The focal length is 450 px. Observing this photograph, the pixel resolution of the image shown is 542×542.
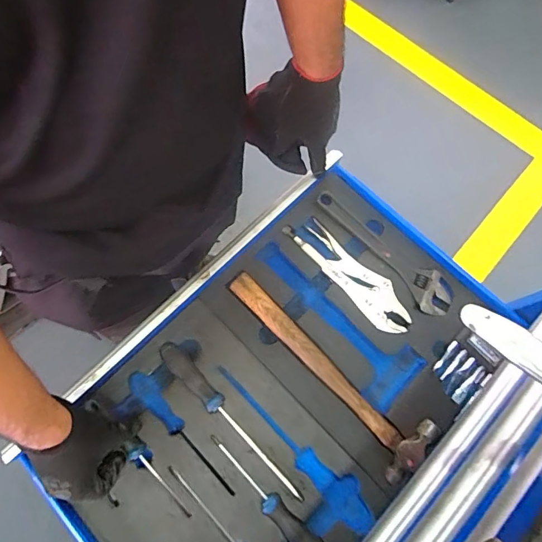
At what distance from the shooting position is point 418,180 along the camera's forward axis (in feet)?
5.191

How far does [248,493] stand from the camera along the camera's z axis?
0.580 meters

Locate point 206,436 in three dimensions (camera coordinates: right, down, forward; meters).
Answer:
(-0.084, 0.211, 0.592)

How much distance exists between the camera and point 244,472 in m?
0.585

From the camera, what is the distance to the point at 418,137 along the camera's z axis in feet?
5.204

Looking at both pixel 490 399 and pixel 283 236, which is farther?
pixel 283 236

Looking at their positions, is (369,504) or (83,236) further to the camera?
(369,504)

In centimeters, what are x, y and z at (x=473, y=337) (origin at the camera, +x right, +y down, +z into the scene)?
(28.3, 9.1, 64.5)

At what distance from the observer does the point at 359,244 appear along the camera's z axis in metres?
0.675

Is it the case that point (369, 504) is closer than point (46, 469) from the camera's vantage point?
No

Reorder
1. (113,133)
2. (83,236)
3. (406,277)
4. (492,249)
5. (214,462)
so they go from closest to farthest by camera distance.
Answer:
(113,133), (83,236), (214,462), (406,277), (492,249)

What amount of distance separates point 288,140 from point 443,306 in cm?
32.8

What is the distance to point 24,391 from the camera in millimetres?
418

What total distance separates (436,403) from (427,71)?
1.303 metres

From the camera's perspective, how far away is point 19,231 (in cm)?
49.6

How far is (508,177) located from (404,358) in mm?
1120

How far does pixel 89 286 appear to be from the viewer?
1.790 ft

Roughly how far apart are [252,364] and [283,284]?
121 millimetres

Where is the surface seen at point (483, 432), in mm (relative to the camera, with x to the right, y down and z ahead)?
(222, 167, 492)

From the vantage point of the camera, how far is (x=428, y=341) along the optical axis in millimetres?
648

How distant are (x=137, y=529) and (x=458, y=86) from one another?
61.78 inches

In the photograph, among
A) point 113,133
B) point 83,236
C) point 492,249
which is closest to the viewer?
point 113,133

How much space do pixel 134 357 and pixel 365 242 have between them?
369 millimetres
